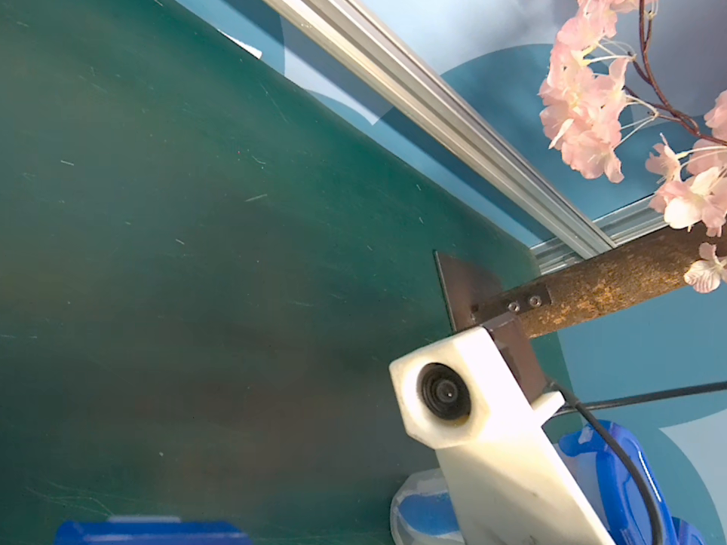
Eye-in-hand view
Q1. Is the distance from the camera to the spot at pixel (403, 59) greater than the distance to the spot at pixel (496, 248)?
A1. No.

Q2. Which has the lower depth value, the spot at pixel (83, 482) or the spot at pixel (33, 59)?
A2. spot at pixel (83, 482)

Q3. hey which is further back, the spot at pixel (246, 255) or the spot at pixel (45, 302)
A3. spot at pixel (246, 255)

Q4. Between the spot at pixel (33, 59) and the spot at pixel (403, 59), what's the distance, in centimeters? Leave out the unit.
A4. 27.6

